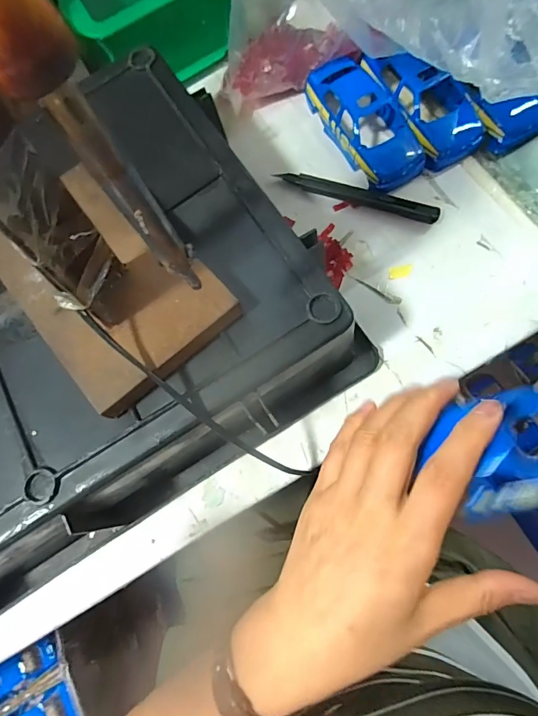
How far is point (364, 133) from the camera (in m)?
0.34
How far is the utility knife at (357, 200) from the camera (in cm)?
36.6
